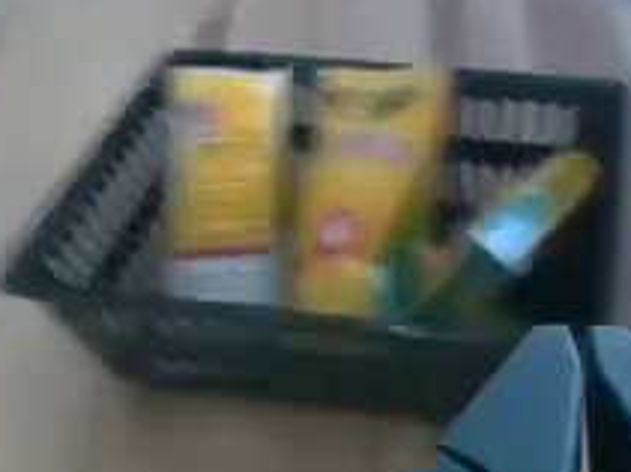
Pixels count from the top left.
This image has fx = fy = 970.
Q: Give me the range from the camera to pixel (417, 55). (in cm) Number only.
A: 41.9
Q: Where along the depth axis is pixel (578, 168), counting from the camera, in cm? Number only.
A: 29.2
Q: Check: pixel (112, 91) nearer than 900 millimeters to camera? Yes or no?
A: yes
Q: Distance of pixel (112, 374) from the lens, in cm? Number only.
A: 30.6
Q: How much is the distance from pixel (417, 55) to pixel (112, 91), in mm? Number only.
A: 128
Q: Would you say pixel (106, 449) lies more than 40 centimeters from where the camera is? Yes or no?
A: no
